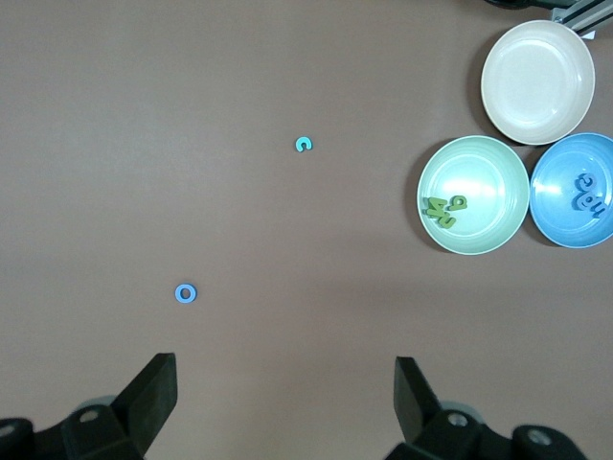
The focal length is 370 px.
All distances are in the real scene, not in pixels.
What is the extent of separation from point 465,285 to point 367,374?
0.777 ft

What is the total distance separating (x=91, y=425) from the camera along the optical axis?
0.333 feet

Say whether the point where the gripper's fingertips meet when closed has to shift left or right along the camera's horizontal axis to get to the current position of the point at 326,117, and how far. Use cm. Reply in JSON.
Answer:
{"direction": "right", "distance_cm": 3.7}

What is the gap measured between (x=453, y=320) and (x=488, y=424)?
0.722 feet

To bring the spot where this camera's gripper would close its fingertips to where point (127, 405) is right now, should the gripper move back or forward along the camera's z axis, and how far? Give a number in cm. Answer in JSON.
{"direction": "back", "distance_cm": 5.0}

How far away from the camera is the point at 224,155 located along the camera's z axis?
1.957 ft

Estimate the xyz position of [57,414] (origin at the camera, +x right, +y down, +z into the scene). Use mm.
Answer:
(-422, 302, 618)

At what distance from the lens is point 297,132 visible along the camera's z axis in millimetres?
603

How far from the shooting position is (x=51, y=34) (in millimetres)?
553

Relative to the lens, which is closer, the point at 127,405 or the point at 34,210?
the point at 127,405

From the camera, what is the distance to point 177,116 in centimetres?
58.3

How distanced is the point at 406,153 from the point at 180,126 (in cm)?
37.1

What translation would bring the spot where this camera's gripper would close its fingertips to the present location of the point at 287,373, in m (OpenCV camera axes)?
(-0.028, 0.181, 0.483)

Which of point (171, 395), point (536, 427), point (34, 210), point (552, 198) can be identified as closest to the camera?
point (536, 427)

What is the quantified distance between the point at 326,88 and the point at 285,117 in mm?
80

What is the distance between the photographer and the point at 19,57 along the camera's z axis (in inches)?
21.75

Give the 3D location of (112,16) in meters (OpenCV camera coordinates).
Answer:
(-0.299, -0.330, 0.558)

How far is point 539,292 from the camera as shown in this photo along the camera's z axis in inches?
26.52

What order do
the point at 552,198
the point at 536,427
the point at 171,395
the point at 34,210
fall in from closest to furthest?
the point at 536,427, the point at 171,395, the point at 34,210, the point at 552,198

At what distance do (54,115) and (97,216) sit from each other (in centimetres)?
16.5

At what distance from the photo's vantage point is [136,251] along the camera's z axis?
60.0 cm

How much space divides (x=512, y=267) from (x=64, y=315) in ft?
2.531

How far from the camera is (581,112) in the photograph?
2.041 feet

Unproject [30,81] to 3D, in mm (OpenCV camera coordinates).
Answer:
(-423, -230, 557)

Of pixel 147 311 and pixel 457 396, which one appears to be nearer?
pixel 147 311

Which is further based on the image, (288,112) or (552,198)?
(552,198)

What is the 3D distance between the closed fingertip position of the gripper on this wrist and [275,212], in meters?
0.463
